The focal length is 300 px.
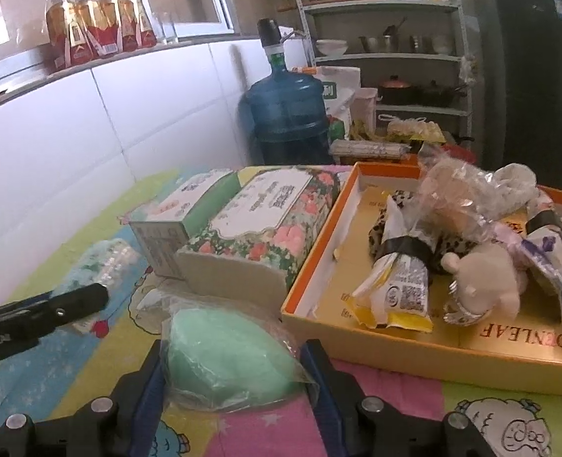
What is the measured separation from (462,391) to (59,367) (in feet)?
0.996

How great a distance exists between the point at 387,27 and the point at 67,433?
2325mm

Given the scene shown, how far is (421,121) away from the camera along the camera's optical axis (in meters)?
1.364

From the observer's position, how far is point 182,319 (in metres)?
0.101

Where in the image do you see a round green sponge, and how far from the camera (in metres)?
(227,365), 0.089 metres

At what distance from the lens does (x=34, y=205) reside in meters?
0.360

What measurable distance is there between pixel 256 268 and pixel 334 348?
6.6cm

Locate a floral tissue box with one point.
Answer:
(267, 222)

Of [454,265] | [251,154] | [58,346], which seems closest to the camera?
[454,265]

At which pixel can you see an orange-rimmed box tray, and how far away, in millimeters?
[440, 355], 132 millimeters

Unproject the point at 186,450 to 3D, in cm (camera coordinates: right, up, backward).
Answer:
(-5.0, -12.4, -13.1)

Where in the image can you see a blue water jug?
(287, 113)

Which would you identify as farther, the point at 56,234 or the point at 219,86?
the point at 219,86

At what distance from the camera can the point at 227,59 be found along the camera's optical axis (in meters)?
0.882

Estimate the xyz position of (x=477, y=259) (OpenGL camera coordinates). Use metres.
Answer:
(0.126, -0.015, -0.163)

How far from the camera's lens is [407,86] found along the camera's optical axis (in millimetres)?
1661

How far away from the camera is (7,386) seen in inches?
6.55

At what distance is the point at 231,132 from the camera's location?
918 millimetres

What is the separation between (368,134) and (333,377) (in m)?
1.387

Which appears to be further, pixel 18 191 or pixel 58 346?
pixel 18 191

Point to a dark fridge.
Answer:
(534,68)

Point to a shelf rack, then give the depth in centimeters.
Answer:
[386,57], 159.7 centimeters

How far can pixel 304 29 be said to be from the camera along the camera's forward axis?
157.4 cm
